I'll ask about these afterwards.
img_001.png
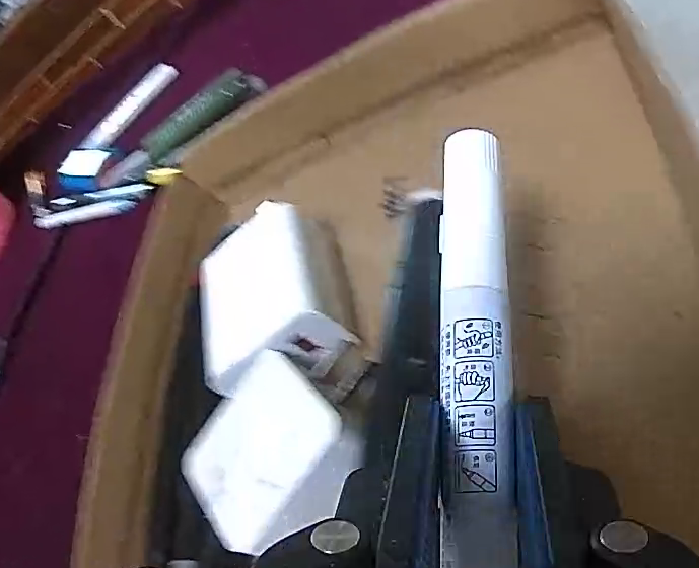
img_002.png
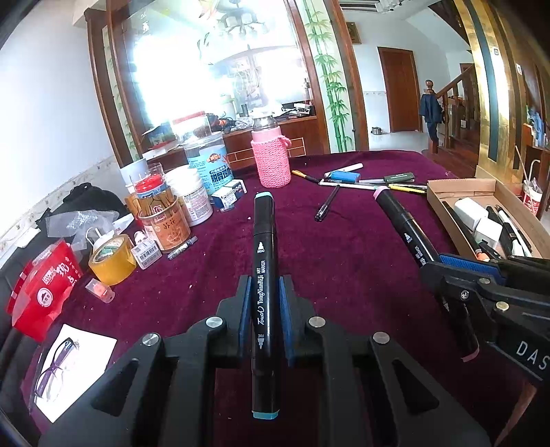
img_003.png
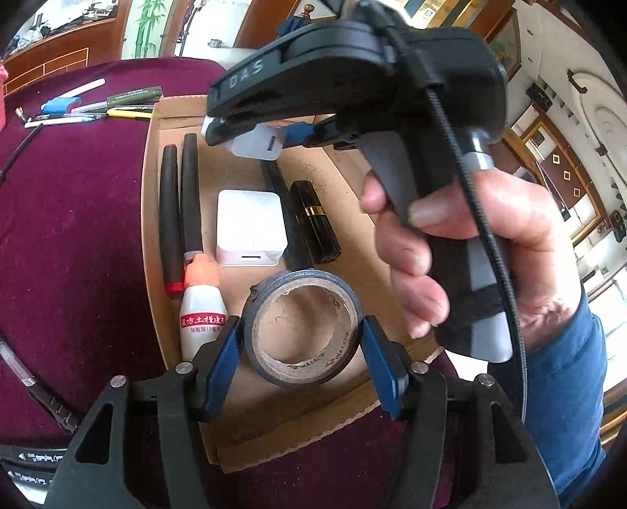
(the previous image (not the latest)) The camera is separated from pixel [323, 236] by 32 centimeters.
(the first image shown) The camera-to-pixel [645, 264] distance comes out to 15 centimeters.
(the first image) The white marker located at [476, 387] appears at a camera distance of 12 centimeters.
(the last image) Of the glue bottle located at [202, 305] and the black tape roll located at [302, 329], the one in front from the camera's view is the glue bottle.
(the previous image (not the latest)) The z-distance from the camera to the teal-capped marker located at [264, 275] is 12 centimeters.
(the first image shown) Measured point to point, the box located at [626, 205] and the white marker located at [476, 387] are 8 centimeters apart.
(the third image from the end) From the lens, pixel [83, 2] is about 102 centimeters away.
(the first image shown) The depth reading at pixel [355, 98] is 25 centimeters.
